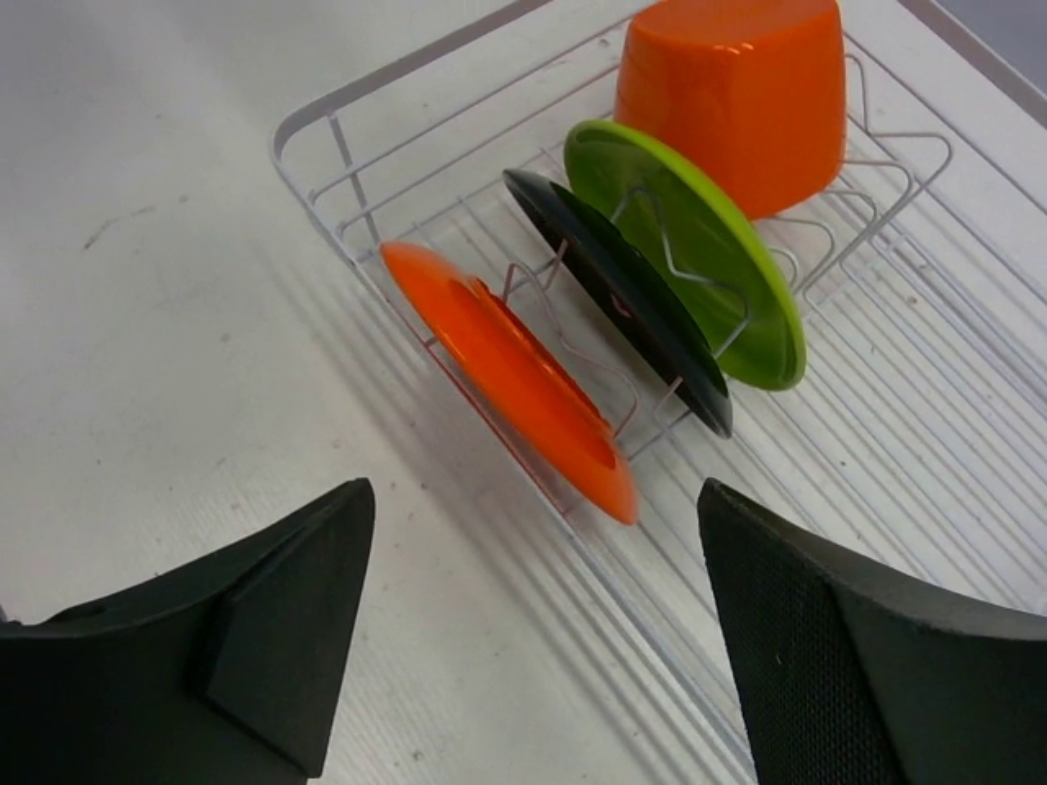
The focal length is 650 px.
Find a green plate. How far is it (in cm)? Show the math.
Pixel: (612, 159)
Edges: (590, 121), (802, 374)
Size in pixels = sqrt((802 - 590)**2 + (374 - 121)**2) = 330 px
Physical size ~ 13.2 cm
Depth = focal length * physical size / size in pixels = 650 * 13.2 / 330 = 26.0 cm
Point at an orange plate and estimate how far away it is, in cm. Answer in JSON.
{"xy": [496, 350], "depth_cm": 20.6}
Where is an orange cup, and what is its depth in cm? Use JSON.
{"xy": [736, 82], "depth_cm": 26.7}
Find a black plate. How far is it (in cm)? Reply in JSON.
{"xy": [624, 285], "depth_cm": 22.0}
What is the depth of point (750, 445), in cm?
34.6
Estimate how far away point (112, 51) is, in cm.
39.4
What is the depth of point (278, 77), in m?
0.40
